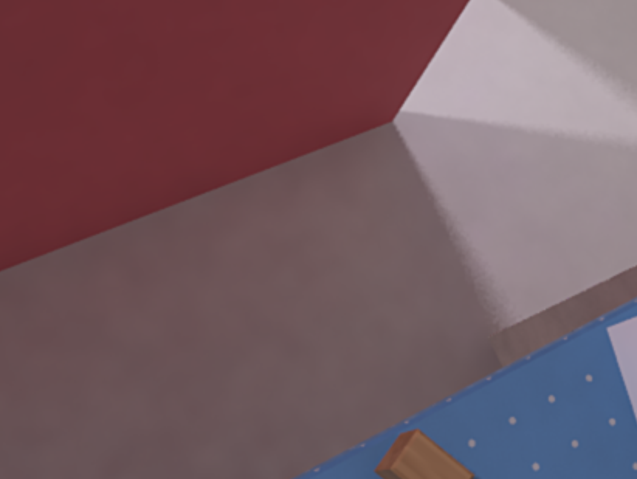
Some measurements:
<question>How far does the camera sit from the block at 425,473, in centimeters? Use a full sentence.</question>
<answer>Measured from the camera, the block at 425,473 is 32.3 cm away.</answer>
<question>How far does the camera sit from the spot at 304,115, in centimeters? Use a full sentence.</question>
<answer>Measured from the camera, the spot at 304,115 is 98.2 cm away.</answer>
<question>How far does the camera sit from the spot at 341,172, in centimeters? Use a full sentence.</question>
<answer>Measured from the camera, the spot at 341,172 is 113.3 cm away.</answer>
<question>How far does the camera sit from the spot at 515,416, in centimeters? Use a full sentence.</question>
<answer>Measured from the camera, the spot at 515,416 is 36.4 cm away.</answer>
